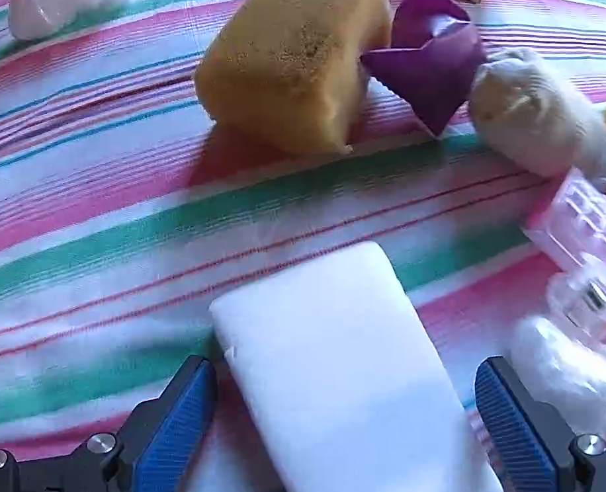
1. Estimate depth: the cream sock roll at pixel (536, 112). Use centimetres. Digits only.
12.2
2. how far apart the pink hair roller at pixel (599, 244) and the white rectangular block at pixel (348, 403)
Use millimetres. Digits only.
104
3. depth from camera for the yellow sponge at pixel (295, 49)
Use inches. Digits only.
4.6
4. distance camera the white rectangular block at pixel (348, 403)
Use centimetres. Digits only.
10.3
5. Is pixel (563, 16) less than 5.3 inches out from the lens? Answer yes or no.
no
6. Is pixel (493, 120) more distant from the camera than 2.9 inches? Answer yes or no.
yes
